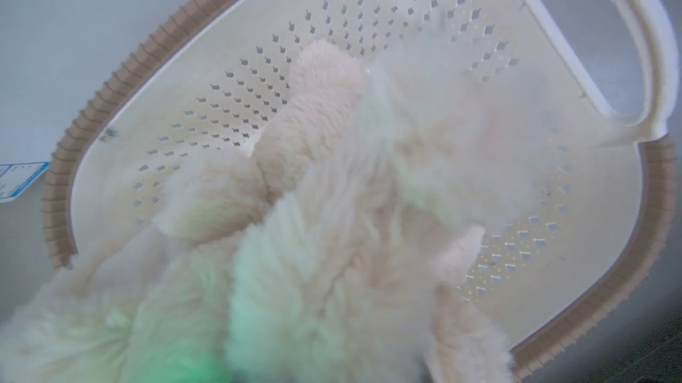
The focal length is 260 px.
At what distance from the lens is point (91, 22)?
16.8cm

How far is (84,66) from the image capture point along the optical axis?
19.7 centimetres

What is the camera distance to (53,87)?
0.20 metres

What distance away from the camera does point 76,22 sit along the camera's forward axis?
0.16 meters

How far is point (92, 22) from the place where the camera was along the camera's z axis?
16.8 centimetres

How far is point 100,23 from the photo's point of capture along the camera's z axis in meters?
0.17

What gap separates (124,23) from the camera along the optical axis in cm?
18.4
